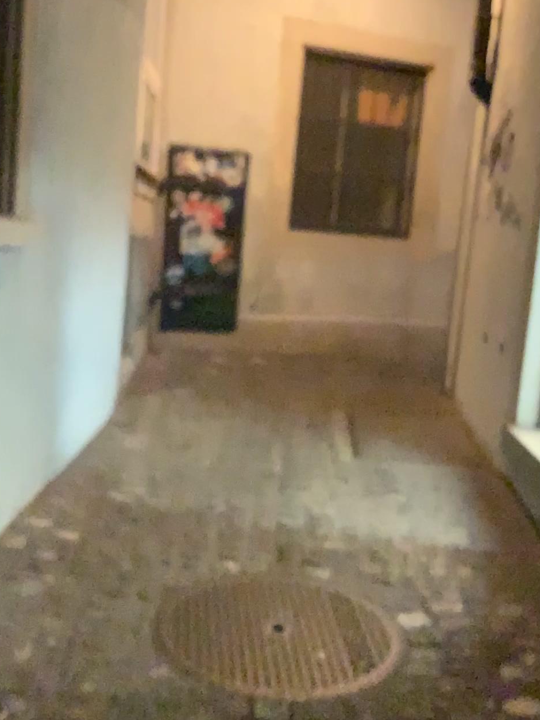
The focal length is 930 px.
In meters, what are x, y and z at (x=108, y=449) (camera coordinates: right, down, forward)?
(-0.71, 0.39, 4.07)

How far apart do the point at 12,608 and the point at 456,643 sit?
48.9 inches

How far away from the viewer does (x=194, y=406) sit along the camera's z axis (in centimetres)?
491

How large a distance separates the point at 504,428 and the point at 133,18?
2558mm

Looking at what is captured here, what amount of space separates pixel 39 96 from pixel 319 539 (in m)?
1.80

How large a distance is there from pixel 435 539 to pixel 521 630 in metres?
0.71

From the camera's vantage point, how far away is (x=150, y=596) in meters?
2.78

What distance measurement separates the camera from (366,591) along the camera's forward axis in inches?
115

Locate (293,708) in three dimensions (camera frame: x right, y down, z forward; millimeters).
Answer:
(56, 839, 2232)

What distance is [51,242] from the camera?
137 inches

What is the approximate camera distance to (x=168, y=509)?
3450mm

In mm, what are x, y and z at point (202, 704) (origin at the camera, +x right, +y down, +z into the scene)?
(-162, 828, 2229)

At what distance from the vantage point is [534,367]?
12.9ft

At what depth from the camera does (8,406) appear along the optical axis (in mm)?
3123

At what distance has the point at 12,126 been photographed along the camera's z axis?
2.95 m

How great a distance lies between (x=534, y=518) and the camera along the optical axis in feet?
11.4
